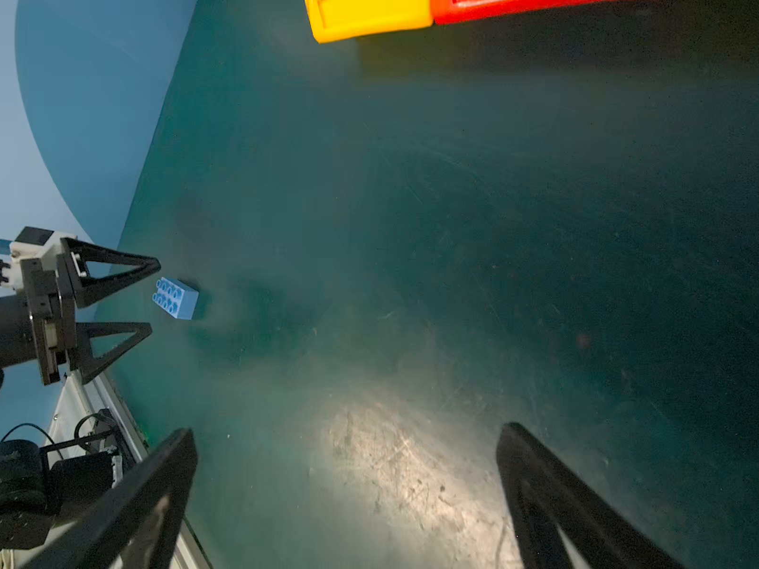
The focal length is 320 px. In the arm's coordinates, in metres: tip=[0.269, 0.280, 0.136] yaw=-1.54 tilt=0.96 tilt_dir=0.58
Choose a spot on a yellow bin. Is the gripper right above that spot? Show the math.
Yellow bin: pixel (353, 24)
Spot straight below the gripper: (454, 409)
Gap right in the image ~ -0.034 m
Gap up in the image ~ 0.264 m
Image right, in the arm's axes = (cos(yaw), sin(yaw)) = (cos(-1.54), sin(-1.54)) = (0.031, -1.000)
Image up, in the arm's axes = (-sin(yaw), cos(yaw)) = (1.000, 0.031)
Move = gap right * image right + gap up * image up = -0.034 * (0.031, -1.000) + 0.264 * (1.000, 0.031) = (0.263, 0.042) m
Target = tip + move = (0.269, 0.280) + (0.263, 0.042) = (0.532, 0.322) m
Distance to move = sqrt(0.263**2 + 0.042**2) = 0.266 m
Lined up (within 0.02 m)? 0.266 >= 0.02, so no
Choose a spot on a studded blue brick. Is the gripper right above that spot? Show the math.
Studded blue brick: pixel (176, 297)
Spot straight below the gripper: (454, 409)
Gap right in the image ~ -0.292 m
Gap up in the image ~ 0.098 m
Image right, in the arm's axes = (cos(yaw), sin(yaw)) = (cos(-1.54), sin(-1.54)) = (0.031, -1.000)
Image up, in the arm's axes = (-sin(yaw), cos(yaw)) = (1.000, 0.031)
Move = gap right * image right + gap up * image up = -0.292 * (0.031, -1.000) + 0.098 * (1.000, 0.031) = (0.089, 0.295) m
Target = tip + move = (0.269, 0.280) + (0.089, 0.295) = (0.358, 0.575) m
Distance to move = sqrt(0.089**2 + 0.295**2) = 0.308 m
Lined up (within 0.02 m)? 0.308 >= 0.02, so no
